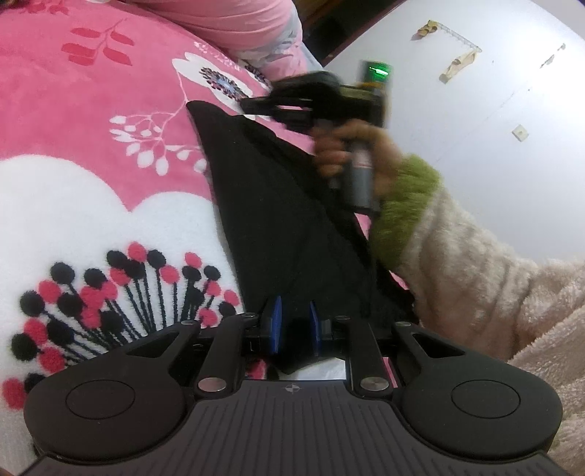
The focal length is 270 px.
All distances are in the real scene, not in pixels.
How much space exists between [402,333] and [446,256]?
19.4 centimetres

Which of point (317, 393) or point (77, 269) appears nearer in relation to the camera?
point (317, 393)

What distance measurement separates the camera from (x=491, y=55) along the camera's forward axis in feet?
3.72

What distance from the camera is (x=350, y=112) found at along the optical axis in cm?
26.8

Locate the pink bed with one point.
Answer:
(73, 109)

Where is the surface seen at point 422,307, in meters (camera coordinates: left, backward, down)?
(-0.144, -0.279, 0.073)

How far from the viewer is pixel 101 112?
152 millimetres

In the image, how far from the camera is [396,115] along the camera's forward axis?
155.1 cm

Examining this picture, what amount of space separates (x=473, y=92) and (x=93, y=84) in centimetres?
185.2

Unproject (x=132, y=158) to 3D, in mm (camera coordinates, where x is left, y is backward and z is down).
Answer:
(105, -151, -54)

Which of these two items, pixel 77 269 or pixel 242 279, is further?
pixel 242 279

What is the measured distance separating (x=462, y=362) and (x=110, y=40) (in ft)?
1.55

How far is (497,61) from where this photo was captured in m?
1.12

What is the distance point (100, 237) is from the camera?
10.2cm

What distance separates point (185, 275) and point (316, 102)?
0.24 metres

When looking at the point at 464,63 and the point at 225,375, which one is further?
the point at 464,63

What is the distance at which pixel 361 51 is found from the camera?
1.71m

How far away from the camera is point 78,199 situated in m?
0.10
